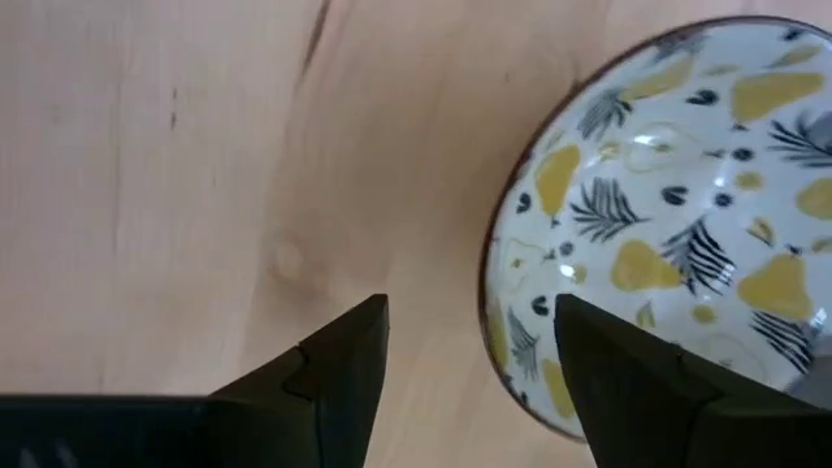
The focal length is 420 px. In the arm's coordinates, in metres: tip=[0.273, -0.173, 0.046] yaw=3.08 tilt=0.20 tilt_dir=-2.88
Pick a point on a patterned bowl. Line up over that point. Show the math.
Patterned bowl: pixel (663, 213)
Going straight down, the gripper lands at: (420, 250)
Offset right in the image ≈ 0.085 m
Offset up in the image ≈ 0.014 m
Image right, in the arm's axes = (cos(yaw), sin(yaw)) = (cos(3.08), sin(3.08)) = (-0.998, 0.062)
Image up, in the arm's axes = (-sin(yaw), cos(yaw)) = (-0.062, -0.998)
Move = offset right · image right + offset up · image up = 0.085 · (-0.998, 0.062) + 0.014 · (-0.062, -0.998) = (-0.086, -0.009) m
Goal = tip + move = (0.273, -0.173) + (-0.086, -0.009) = (0.187, -0.182) m
Distance to move = √((-0.086)² + (-0.009)²) = 0.086 m
Already lined up (within 0.02 m)? 0.086 ≥ 0.02, so no
